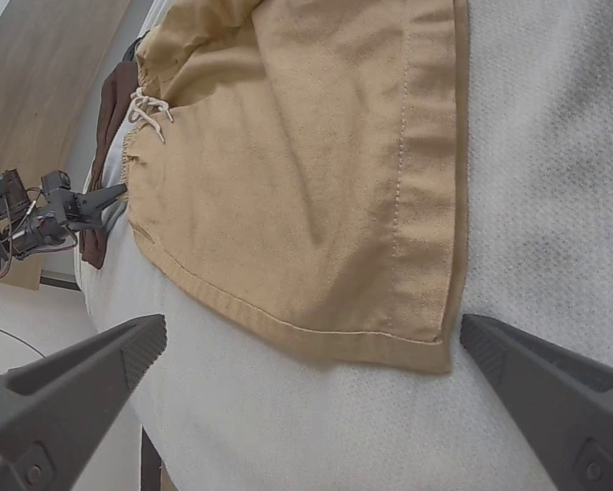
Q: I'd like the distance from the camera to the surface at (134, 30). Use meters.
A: 0.855 m.
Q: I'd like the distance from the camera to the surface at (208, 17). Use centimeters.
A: About 21.4 cm from the camera.
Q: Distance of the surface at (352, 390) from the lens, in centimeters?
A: Roughly 12.9 cm.
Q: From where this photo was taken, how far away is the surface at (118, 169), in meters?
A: Looks like 0.461 m.
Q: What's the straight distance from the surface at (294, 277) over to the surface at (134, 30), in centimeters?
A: Straight line: 118.1 cm.
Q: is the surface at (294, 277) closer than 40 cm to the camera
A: Yes
